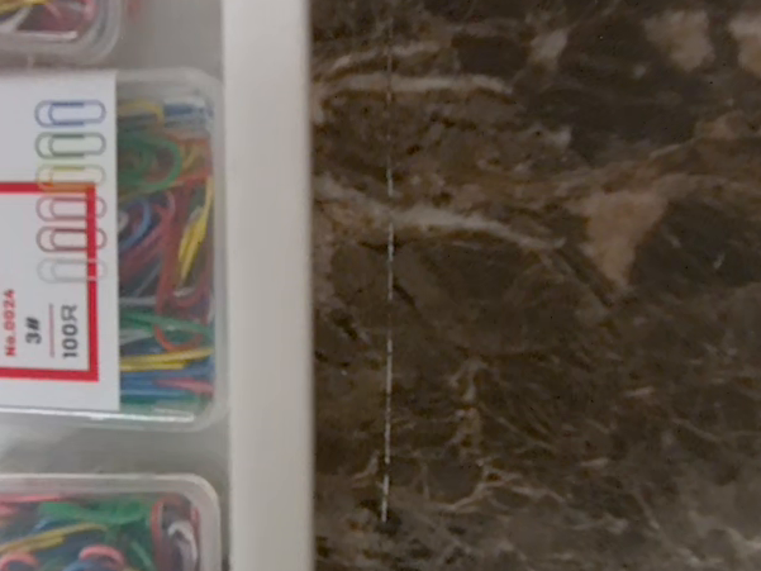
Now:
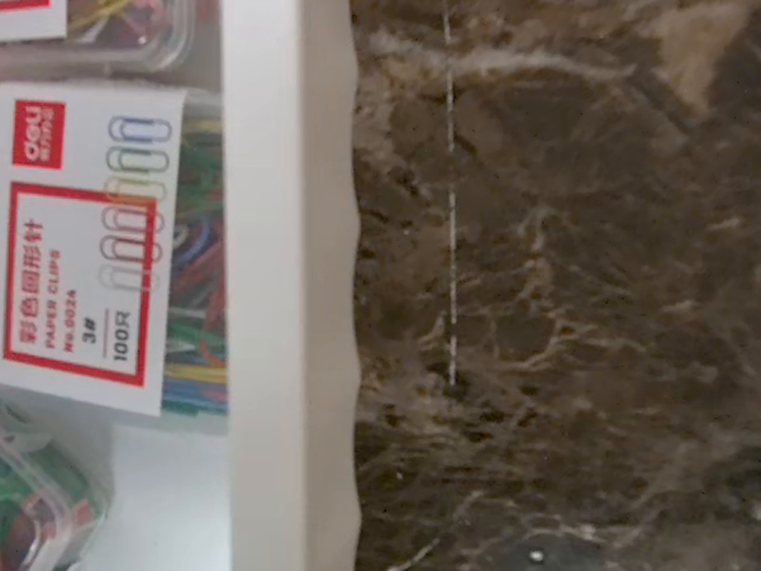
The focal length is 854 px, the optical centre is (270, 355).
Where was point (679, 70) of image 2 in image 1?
[603, 248]
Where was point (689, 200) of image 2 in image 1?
[608, 368]
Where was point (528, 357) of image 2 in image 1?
[456, 500]
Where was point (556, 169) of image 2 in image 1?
[489, 327]
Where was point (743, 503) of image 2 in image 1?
out of view
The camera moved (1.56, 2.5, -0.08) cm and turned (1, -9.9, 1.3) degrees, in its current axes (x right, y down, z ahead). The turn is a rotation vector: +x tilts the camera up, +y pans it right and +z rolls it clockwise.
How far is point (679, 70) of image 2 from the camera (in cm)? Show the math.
Match in image 1: (603, 248)
Lens distortion: small, but non-square pixels can throw off triangulation
Estimated depth ≈ 13.0 cm
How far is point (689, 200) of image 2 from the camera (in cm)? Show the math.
Match in image 1: (608, 368)
Lens distortion: small, but non-square pixels can throw off triangulation
Estimated depth ≈ 13.1 cm
